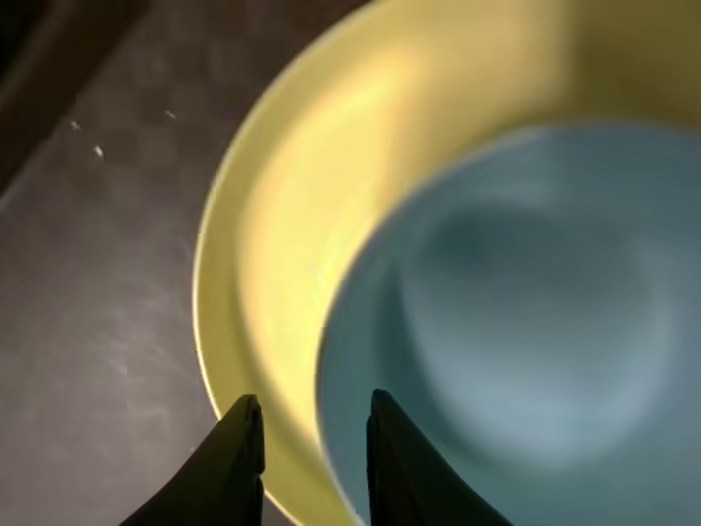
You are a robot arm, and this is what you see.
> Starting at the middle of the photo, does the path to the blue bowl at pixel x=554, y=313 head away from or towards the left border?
away from
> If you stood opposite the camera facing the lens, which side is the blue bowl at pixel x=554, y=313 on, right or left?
left
